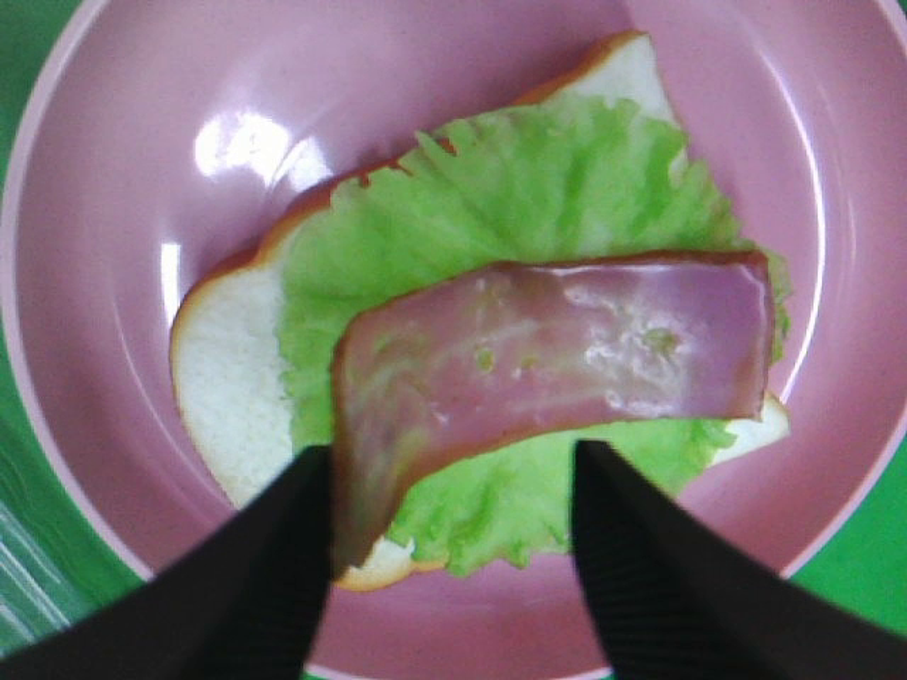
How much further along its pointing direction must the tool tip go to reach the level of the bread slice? 4.3 cm.
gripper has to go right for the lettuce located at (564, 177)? Yes.
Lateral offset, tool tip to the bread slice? 5.0 cm to the left.
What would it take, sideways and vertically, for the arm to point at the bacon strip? 0.9 cm to the right, 1.2 cm up.
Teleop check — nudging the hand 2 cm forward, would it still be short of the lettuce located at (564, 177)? Yes.
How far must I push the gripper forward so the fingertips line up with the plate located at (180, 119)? 5.9 cm.
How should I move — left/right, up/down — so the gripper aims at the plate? 5.9 cm to the left, 5.6 cm up.
